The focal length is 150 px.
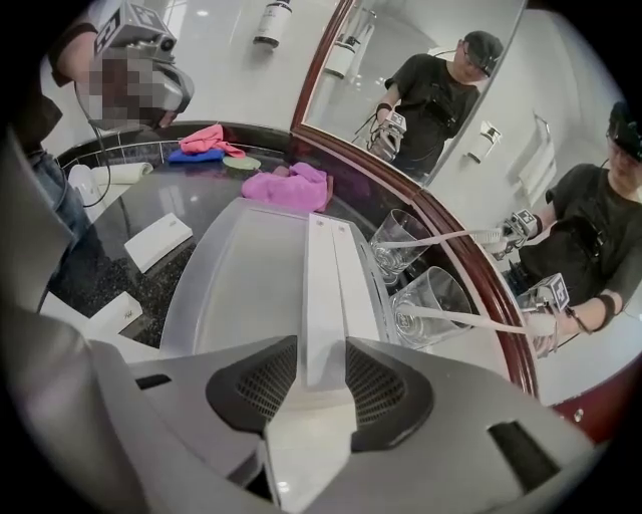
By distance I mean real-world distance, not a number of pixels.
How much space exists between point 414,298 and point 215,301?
7.88 inches

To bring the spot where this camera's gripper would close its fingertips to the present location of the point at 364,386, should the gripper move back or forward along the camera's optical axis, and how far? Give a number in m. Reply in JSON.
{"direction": "back", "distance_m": 0.028}

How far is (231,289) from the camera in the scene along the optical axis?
0.11 m

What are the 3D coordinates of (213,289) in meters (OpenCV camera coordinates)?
(-0.088, 0.024, 0.105)

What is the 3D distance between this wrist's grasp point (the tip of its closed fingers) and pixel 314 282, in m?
0.04

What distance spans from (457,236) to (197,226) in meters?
0.36

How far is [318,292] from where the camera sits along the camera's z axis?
127 millimetres

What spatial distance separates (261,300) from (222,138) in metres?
0.49

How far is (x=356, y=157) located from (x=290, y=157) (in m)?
0.23

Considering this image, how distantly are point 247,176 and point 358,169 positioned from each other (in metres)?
0.26

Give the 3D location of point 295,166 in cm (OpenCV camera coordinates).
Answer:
(-6.7, -22.8, 32.9)

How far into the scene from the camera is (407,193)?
0.25 m

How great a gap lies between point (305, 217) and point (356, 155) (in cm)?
20.6

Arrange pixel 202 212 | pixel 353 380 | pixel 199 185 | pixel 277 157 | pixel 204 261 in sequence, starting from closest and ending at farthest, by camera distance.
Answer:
pixel 353 380
pixel 204 261
pixel 202 212
pixel 199 185
pixel 277 157

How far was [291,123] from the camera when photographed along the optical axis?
344 mm

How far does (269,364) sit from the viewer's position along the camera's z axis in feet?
0.23

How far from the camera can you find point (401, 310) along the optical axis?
6.74 inches

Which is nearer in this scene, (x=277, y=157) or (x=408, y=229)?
(x=408, y=229)

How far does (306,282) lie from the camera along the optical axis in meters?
0.13

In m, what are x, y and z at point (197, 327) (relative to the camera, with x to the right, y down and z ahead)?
(-0.091, 0.049, 0.085)

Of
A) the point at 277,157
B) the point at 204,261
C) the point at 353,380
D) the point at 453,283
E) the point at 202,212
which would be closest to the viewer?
the point at 353,380

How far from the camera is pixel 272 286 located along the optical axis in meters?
0.13

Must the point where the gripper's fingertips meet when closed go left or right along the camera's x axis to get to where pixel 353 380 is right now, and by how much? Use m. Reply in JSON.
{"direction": "right", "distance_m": 0.029}

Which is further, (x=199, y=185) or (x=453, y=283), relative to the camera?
(x=199, y=185)

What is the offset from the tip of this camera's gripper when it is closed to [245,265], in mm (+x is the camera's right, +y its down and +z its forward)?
(-65, -48, 24)

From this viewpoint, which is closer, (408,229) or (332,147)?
(408,229)

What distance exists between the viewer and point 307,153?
0.37 m
